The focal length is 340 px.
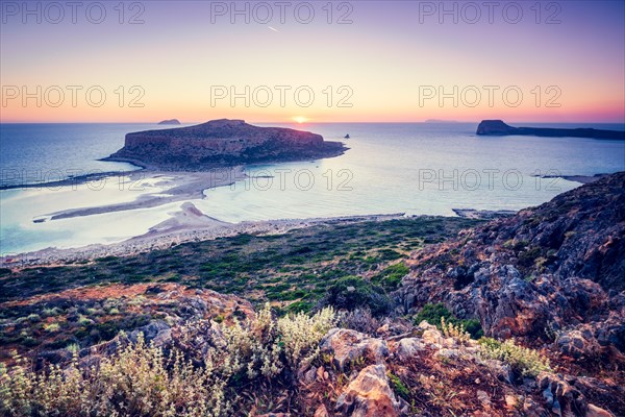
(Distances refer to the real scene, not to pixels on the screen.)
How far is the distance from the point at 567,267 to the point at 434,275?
18.9 feet

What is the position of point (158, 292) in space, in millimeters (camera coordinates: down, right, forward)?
(4705, -8622, 18938)

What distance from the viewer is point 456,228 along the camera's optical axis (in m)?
43.3

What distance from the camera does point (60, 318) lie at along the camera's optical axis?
1323 cm

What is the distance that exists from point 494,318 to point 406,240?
27379 millimetres

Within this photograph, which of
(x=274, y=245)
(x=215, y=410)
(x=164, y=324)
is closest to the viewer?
(x=215, y=410)

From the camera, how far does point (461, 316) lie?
12.9 meters

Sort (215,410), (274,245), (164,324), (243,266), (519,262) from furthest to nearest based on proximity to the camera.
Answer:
1. (274,245)
2. (243,266)
3. (519,262)
4. (164,324)
5. (215,410)

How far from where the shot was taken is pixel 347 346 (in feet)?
19.4

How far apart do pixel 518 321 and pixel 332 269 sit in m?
19.6

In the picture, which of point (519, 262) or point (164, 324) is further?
point (519, 262)

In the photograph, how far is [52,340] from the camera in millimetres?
11312

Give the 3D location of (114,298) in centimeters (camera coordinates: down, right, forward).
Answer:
(433, -953, 1620)

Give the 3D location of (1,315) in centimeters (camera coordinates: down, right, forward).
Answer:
(456, -1328, 1441)

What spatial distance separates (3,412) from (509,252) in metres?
19.8

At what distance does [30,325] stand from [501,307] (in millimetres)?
16467

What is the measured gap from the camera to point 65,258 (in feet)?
124

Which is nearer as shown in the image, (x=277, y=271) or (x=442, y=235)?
(x=277, y=271)

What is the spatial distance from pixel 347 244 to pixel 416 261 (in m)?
13.9

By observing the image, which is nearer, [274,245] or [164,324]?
[164,324]

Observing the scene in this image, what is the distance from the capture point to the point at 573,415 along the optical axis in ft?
15.4

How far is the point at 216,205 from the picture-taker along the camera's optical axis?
64.4 meters

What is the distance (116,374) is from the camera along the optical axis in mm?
4621
